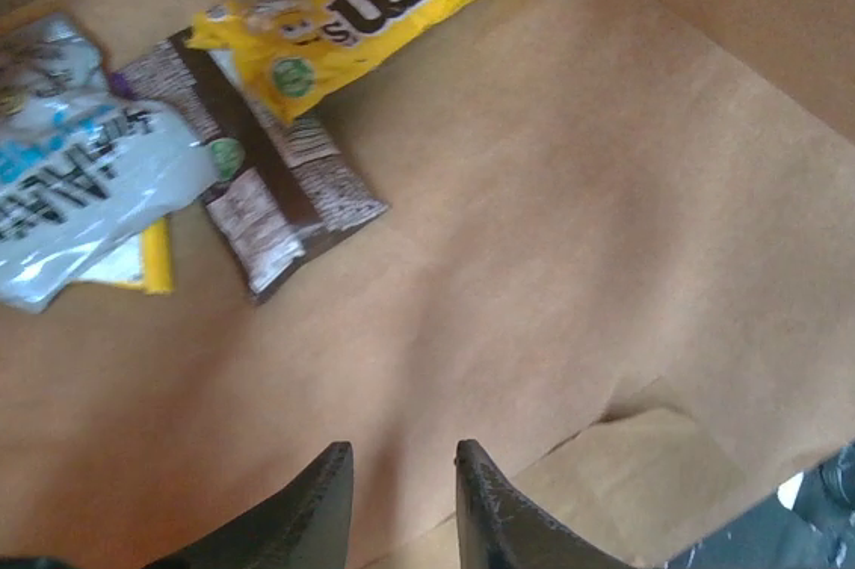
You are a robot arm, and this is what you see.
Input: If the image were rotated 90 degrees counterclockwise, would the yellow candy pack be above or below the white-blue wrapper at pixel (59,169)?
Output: above
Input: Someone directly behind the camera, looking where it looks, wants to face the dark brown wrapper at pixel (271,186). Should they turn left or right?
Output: left
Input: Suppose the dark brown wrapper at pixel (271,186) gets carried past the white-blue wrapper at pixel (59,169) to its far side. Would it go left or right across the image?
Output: left
